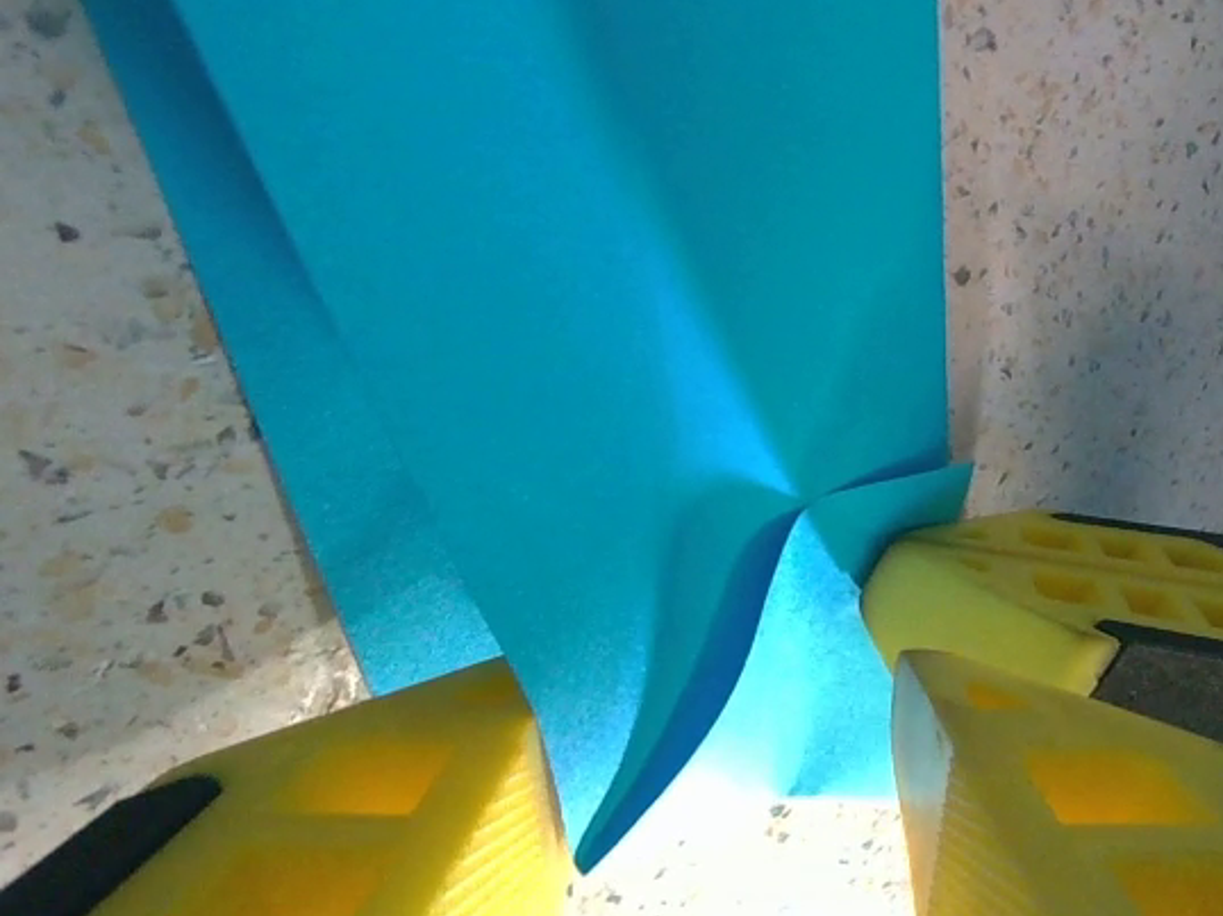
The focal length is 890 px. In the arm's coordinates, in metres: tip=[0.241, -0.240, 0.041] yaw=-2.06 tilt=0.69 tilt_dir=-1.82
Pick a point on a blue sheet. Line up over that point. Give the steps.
Blue sheet: at (542, 128)
Spot straight below the gripper: (597, 578)
Gap right in the picture ≈ -0.004 m
Gap up in the picture ≈ 0.056 m
Picture right, in the arm's axes = (cos(yaw), sin(yaw)) = (cos(-2.06), sin(-2.06)) = (-0.470, -0.883)
Picture up, in the arm's axes = (-sin(yaw), cos(yaw)) = (0.883, -0.470)
Move = gap right · picture right + gap up · picture up = -0.004 · (-0.470, -0.883) + 0.056 · (0.883, -0.470) = (0.051, -0.023) m
Goal = tip + move = (0.241, -0.240) + (0.051, -0.023) = (0.292, -0.263) m
Distance to move = √(0.051² + (-0.023)²) = 0.056 m
Already lined up (within 0.02 m)? 0.056 ≥ 0.02, so no
